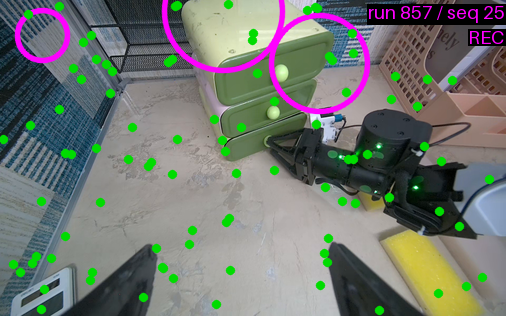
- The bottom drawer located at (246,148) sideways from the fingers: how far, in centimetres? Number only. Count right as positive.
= 0.2
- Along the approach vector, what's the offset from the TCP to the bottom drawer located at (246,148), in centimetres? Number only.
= 28.3
